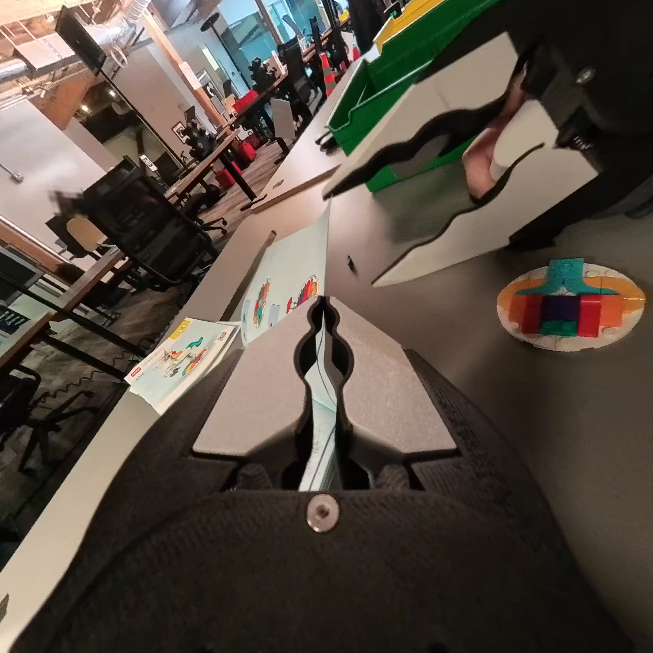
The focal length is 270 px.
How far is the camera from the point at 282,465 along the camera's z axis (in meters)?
0.071

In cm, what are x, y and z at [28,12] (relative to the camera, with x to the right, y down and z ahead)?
(-409.3, -432.2, 376.6)

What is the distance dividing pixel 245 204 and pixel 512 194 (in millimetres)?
4105

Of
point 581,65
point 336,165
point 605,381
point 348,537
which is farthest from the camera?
point 336,165

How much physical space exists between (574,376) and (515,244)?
110 millimetres

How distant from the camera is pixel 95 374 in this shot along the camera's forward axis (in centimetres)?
272.1

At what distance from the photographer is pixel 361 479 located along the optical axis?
164 mm

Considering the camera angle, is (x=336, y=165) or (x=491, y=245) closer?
(x=491, y=245)

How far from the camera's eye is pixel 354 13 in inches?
147.68

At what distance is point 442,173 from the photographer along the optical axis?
0.320 metres

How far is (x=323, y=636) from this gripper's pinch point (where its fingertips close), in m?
0.128

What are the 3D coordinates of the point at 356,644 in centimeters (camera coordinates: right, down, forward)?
(0.4, 4.3, 3.7)

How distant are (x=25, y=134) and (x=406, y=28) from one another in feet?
25.181

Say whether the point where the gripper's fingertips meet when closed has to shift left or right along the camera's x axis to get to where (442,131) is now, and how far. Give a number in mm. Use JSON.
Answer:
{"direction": "right", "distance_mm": 59}

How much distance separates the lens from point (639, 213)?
171mm

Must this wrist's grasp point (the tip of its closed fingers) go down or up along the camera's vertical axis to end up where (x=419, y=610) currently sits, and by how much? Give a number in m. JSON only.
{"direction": "down", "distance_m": 0.056}

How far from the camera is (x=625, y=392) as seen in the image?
0.416ft

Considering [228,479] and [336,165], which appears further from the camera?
[336,165]

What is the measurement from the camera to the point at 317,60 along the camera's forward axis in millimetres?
4006

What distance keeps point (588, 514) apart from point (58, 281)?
5.648 m

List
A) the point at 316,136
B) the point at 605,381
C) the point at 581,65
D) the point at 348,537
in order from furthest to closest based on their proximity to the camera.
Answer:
the point at 316,136 > the point at 605,381 > the point at 581,65 > the point at 348,537

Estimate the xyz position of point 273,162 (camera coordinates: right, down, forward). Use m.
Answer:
(-0.845, -2.644, 4.406)

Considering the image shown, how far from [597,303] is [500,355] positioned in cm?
5.3

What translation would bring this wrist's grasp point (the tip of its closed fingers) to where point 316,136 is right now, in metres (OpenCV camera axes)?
(-0.028, -0.510, 0.604)

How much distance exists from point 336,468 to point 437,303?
14.0 cm

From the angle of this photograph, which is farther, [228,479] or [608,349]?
[608,349]

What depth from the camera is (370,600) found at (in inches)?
1.60
